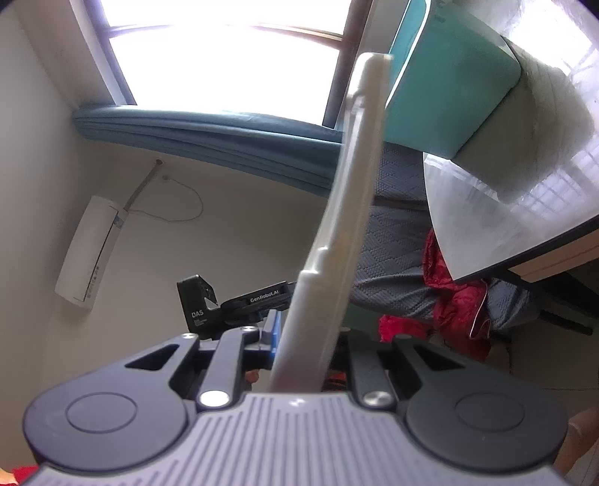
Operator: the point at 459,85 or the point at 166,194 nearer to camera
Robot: point at 459,85
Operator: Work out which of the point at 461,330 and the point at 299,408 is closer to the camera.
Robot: point at 299,408
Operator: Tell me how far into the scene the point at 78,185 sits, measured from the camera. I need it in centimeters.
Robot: 157.8
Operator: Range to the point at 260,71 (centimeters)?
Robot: 110.3
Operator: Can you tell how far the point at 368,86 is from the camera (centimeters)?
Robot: 9.3
